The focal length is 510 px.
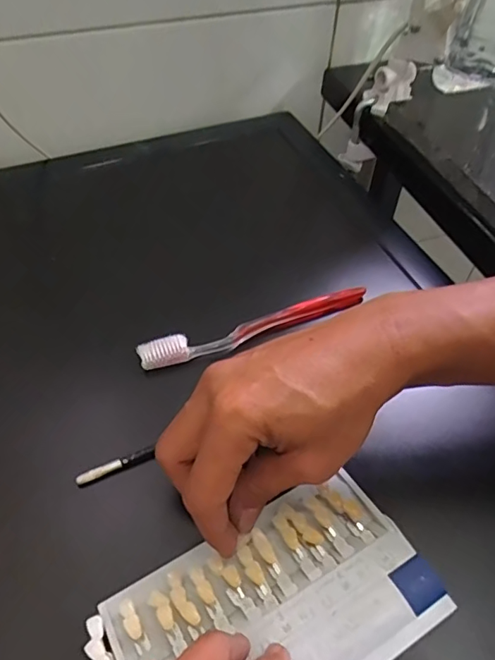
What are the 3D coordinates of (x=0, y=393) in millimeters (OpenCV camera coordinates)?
(-241, 62, 495)

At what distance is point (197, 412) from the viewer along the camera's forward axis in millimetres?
274

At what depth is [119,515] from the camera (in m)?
0.501

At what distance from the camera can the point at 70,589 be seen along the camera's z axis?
45.6 cm

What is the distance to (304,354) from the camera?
0.262 meters

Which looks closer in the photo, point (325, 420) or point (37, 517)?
point (325, 420)

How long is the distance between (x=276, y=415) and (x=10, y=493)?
349mm

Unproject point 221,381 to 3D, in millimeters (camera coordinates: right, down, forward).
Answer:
(-14, 27, 264)

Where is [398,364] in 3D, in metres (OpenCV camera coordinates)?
(0.077, 0.018, 0.257)

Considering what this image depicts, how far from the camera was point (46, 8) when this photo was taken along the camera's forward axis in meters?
0.516

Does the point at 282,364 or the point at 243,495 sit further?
the point at 243,495

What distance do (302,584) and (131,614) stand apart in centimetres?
9.3

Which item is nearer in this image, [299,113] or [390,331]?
[390,331]

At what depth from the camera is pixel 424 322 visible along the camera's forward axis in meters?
0.261

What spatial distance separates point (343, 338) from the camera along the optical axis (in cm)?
26.4

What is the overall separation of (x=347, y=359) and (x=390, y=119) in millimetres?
335

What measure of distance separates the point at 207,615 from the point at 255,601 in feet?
0.088

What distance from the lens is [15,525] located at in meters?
0.468

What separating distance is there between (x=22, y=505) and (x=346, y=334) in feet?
1.232

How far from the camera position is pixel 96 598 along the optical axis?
46.4 cm

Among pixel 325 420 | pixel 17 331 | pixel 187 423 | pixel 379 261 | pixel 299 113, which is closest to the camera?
pixel 325 420

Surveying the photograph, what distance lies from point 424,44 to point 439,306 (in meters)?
0.318

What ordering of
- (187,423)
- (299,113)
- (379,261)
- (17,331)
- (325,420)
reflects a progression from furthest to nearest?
(299,113) > (17,331) > (379,261) > (187,423) > (325,420)
